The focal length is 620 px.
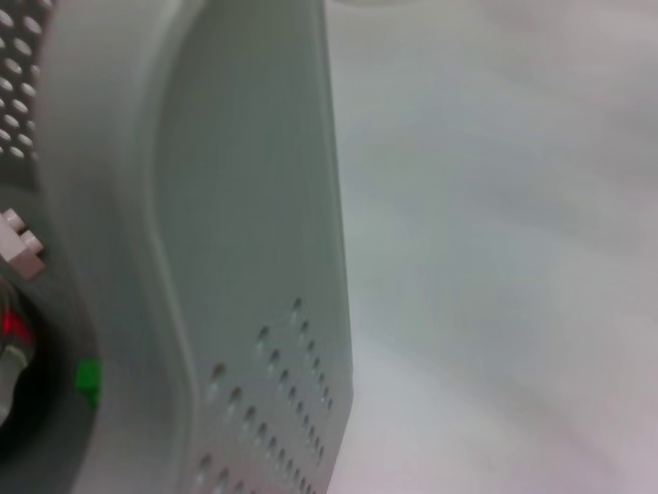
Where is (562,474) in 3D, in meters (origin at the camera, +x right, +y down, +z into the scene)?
(0.078, 0.072, 0.204)

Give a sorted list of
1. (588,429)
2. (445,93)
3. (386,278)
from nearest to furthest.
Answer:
(588,429), (386,278), (445,93)

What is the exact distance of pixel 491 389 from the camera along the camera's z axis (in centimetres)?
22.1

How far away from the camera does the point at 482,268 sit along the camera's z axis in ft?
0.81

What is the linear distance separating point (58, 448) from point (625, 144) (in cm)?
25.5

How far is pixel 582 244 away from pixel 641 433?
73mm

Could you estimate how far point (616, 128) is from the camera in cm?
27.2

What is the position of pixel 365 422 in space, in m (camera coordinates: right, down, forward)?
(0.015, 0.060, 0.220)

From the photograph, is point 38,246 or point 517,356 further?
point 38,246

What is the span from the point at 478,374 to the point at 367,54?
0.553ft

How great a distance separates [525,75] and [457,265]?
0.11m

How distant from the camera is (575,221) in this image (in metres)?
0.25

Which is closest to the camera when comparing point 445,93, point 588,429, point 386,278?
point 588,429

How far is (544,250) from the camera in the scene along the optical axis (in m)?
0.25

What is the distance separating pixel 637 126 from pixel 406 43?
113mm

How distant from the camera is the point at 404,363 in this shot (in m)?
0.23

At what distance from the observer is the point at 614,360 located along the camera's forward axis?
0.22 metres

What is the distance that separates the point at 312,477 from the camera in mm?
175

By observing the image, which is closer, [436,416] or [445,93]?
[436,416]

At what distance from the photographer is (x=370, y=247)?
0.26 m

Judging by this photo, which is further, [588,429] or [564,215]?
[564,215]

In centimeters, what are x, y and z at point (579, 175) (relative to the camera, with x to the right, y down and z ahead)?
(10.6, -3.2, 26.2)

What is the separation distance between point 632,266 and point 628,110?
0.08m
